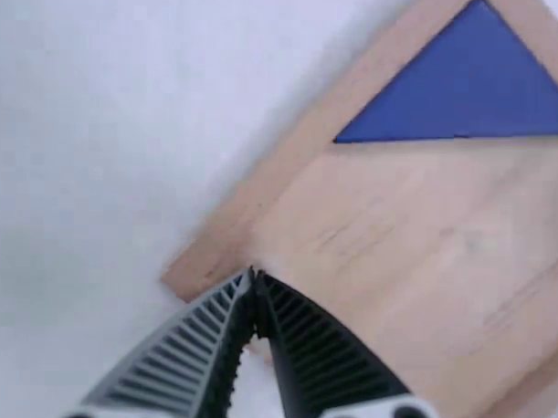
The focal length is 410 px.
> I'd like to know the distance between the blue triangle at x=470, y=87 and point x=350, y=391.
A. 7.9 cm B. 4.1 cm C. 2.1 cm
A. 7.9 cm
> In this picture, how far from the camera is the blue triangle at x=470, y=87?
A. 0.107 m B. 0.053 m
A. 0.107 m
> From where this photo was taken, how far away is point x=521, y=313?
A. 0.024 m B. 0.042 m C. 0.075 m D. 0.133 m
D. 0.133 m
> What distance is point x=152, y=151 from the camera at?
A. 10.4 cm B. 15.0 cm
A. 10.4 cm
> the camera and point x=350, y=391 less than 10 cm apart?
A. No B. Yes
B. Yes
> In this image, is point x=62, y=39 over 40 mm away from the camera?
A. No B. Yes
B. Yes
